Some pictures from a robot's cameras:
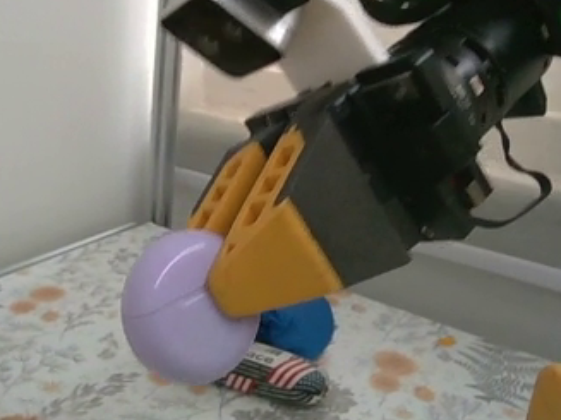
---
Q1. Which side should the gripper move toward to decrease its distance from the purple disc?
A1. left

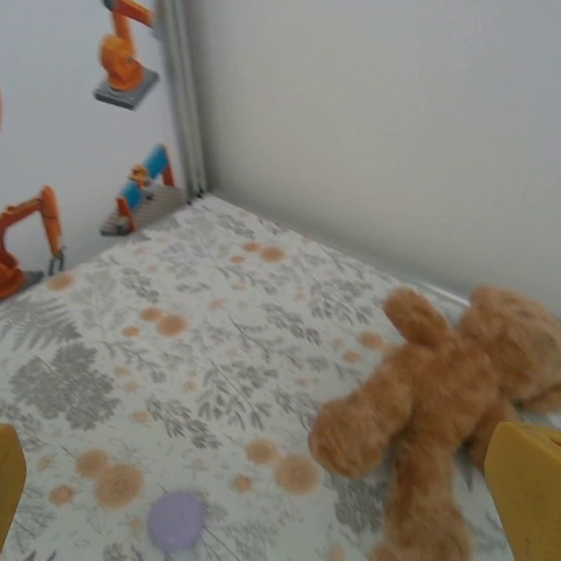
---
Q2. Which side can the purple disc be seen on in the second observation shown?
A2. left

